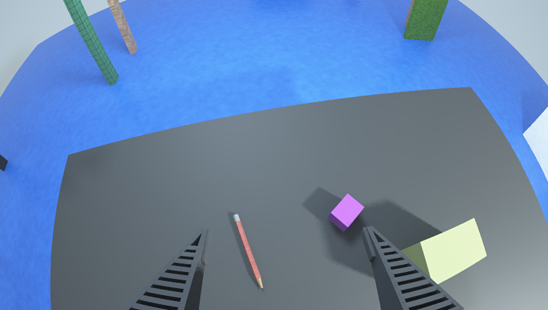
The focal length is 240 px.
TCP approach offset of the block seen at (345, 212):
137 mm
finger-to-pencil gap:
206 mm
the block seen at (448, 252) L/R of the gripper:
right
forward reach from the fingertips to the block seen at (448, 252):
36 mm
